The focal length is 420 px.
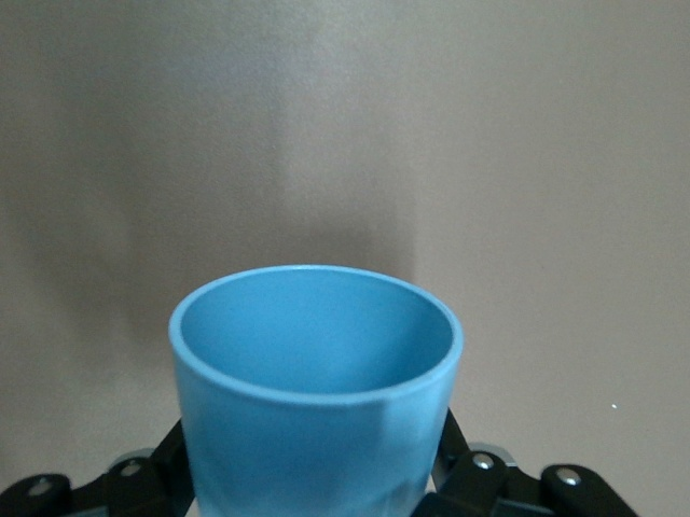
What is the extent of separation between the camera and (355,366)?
0.154 meters

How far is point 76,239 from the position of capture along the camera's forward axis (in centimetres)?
15.3

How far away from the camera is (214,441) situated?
0.096 meters

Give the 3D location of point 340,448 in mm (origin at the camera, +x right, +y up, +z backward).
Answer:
(-2, -42, -92)

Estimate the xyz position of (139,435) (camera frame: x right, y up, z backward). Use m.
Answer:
(-0.083, -0.071, -0.166)

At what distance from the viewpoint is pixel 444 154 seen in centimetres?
17.9

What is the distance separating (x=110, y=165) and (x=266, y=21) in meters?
0.080

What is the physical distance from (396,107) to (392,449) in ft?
0.430

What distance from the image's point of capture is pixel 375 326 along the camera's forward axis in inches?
5.86

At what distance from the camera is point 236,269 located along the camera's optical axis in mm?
167

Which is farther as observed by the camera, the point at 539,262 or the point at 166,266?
the point at 539,262

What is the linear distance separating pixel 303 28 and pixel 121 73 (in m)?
0.070

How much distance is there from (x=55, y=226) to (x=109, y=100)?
5.0cm

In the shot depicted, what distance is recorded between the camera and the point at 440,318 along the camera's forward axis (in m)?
0.129

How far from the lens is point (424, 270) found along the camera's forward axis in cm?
18.3

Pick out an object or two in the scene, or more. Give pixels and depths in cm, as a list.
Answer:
- cup (313, 400): 8.7 cm

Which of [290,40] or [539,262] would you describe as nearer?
[290,40]
